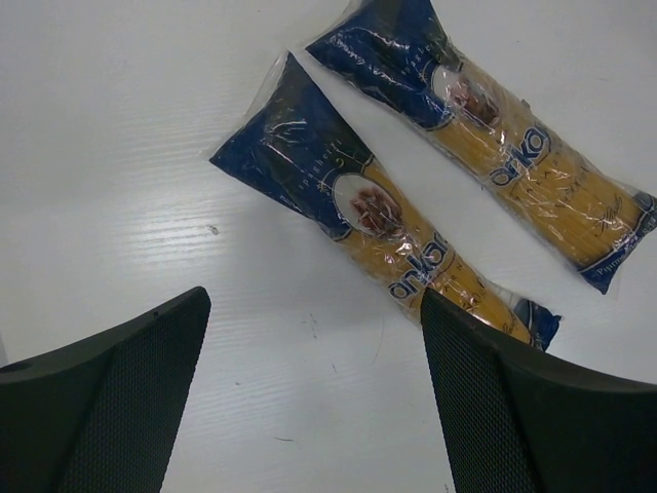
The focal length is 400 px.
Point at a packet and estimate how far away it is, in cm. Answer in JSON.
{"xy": [295, 153], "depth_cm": 25.7}
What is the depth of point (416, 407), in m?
0.326
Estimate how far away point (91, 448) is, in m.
0.080
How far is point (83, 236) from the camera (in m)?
0.276
